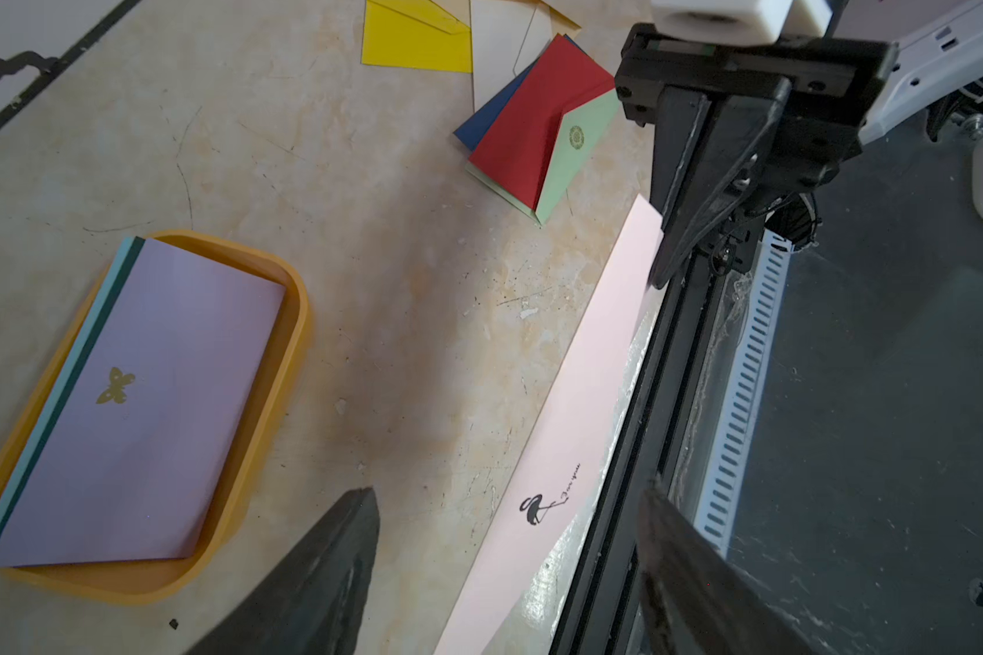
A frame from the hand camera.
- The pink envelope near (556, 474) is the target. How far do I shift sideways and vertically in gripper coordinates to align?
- The in-plane displacement from the gripper axis to the pink envelope near (556, 474) amounts to 1.0 inches to the right and 1.8 inches down.
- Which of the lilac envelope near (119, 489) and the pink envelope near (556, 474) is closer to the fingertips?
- Of the pink envelope near (556, 474) and the lilac envelope near (119, 489), the one closer to the gripper's fingertips is the pink envelope.
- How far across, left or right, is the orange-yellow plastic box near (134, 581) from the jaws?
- The TCP must translate sideways to align with the orange-yellow plastic box, by 10.0 inches to the left.
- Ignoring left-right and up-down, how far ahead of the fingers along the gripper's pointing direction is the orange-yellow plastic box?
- The fingertips would draw level with the orange-yellow plastic box after a forward move of 3.7 inches.
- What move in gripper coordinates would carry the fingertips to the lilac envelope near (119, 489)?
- Measured from the fingertips in the tool frame, the lilac envelope near (119, 489) lies 11.0 inches to the left, 6.4 inches down and 5.2 inches forward.
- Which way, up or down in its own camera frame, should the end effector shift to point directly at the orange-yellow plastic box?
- For the jaws to point directly at the orange-yellow plastic box, the camera frame direction is down.
